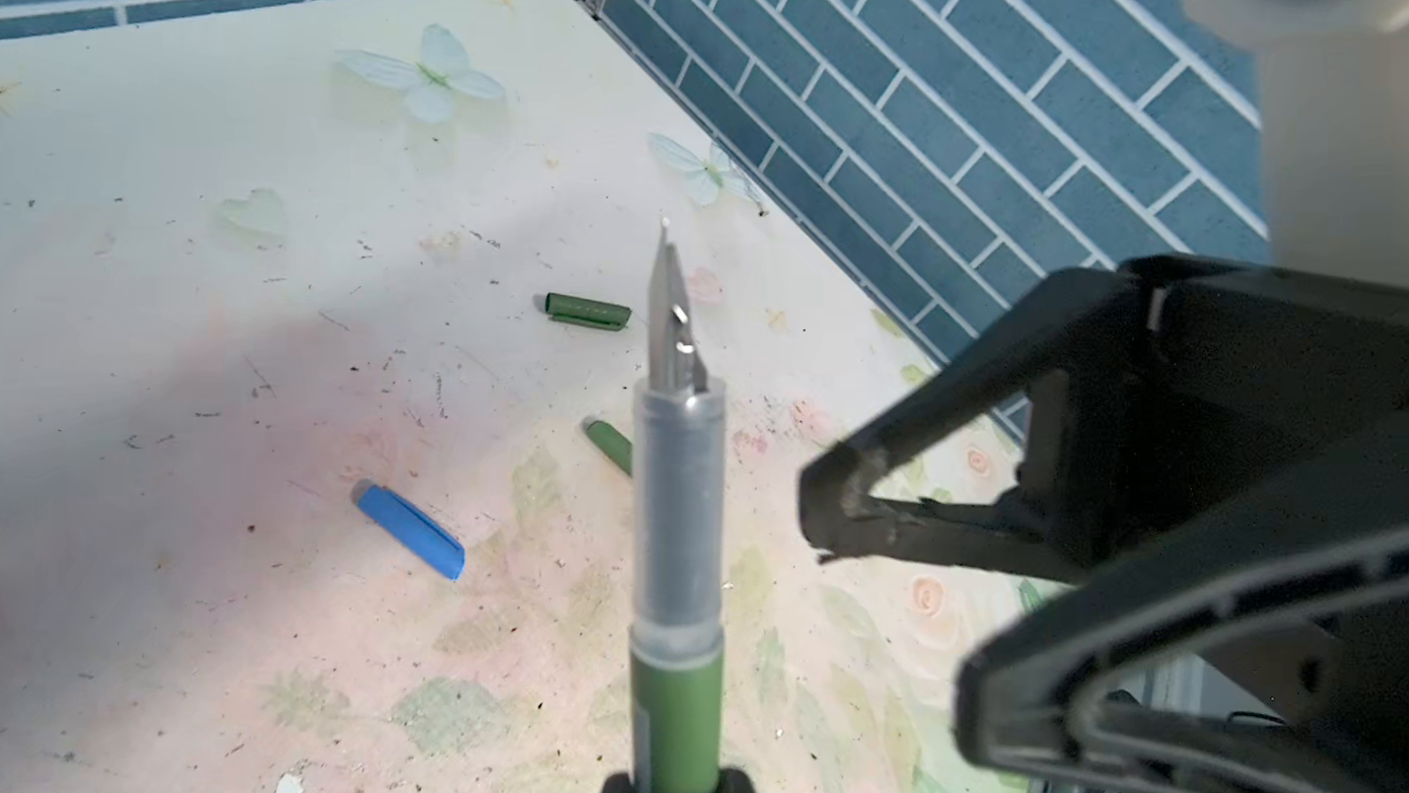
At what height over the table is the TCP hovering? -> 234 mm.
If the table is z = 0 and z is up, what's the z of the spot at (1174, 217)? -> 180 mm.
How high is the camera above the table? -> 331 mm.
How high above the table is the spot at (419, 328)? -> 0 mm.
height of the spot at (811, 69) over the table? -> 74 mm.
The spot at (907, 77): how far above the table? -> 124 mm.
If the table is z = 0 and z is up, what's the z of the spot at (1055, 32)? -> 212 mm.
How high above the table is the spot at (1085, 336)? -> 274 mm.
